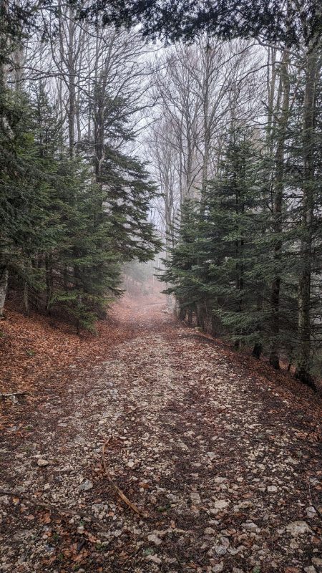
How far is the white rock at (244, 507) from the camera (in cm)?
311.9
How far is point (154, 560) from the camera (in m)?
2.502
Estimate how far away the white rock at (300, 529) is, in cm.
280.3
